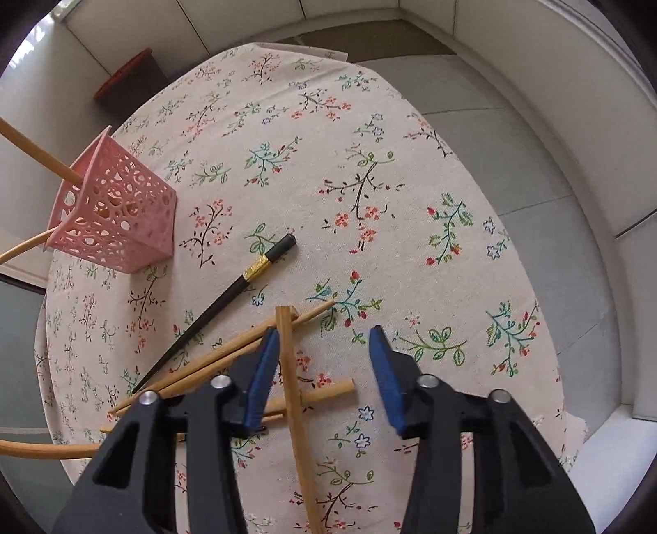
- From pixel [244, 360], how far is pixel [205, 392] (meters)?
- ~0.024m
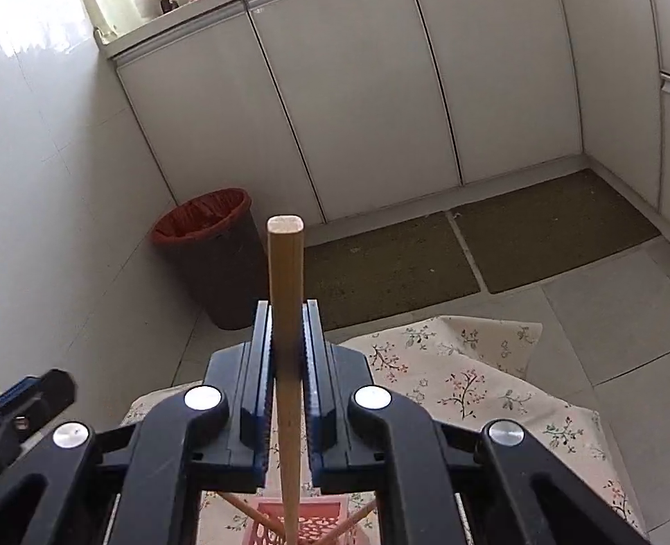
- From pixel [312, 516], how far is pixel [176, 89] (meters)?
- ~1.018m
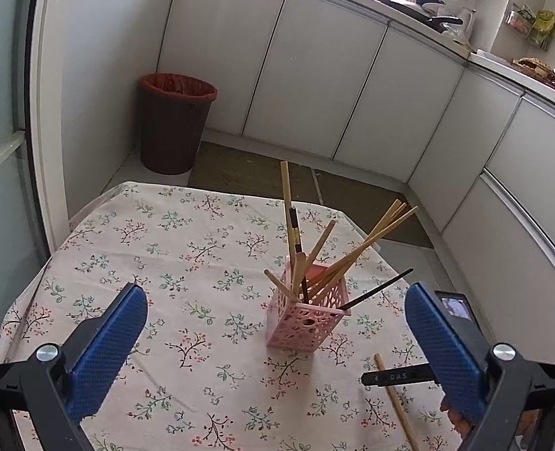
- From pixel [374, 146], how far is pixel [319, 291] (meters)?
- ~1.070m
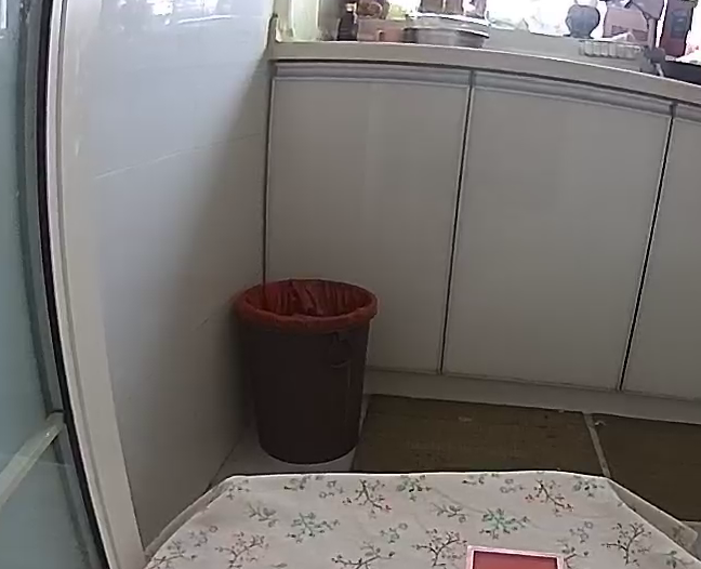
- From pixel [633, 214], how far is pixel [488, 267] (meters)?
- ~0.317m
